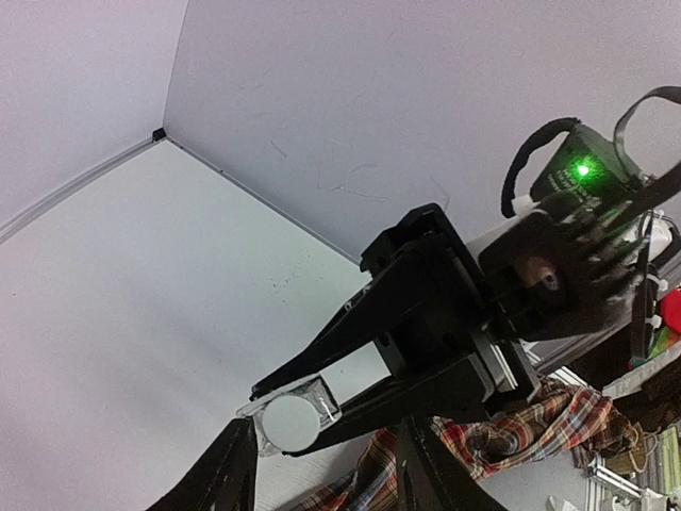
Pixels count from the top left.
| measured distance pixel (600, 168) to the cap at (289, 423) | 172 mm |
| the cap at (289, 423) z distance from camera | 92 mm |
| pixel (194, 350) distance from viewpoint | 477 mm |
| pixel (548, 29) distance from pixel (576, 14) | 51 mm |
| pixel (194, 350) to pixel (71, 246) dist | 271 mm |
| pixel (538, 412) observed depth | 548 mm |
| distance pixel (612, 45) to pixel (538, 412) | 626 mm |
